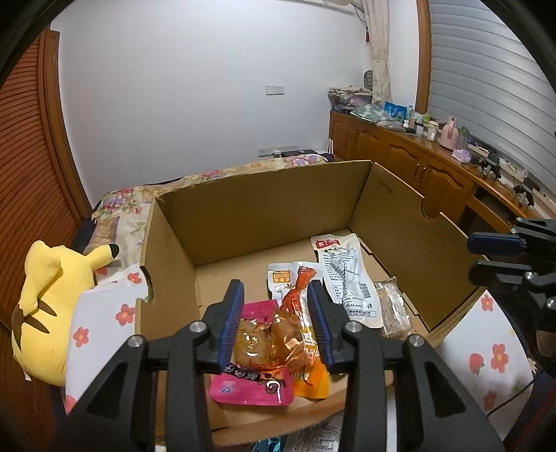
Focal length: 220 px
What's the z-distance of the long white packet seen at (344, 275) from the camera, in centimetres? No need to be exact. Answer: It's roughly 26 cm from the lens.
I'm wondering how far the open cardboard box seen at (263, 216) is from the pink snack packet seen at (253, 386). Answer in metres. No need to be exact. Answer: 0.21 m or so.
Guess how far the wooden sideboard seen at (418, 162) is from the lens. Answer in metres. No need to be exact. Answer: Maybe 1.15 m.
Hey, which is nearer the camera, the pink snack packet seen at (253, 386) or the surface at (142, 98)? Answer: The pink snack packet seen at (253, 386) is nearer the lens.
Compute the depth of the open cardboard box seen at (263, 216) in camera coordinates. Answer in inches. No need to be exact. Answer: Estimated at 11 in.
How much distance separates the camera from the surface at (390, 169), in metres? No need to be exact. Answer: That's 1.43 m.
